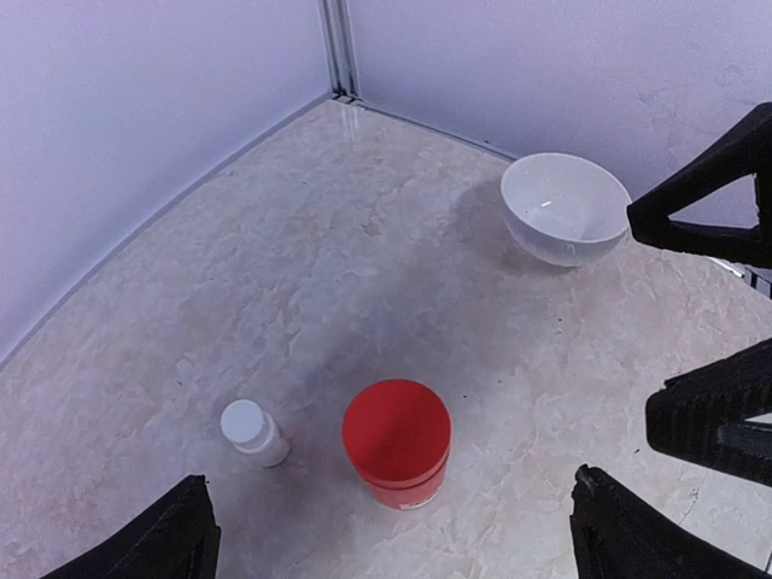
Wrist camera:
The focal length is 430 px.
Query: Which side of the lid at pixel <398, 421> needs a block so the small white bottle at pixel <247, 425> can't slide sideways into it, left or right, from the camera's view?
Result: Left
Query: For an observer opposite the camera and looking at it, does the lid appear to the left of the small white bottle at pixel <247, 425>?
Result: Yes
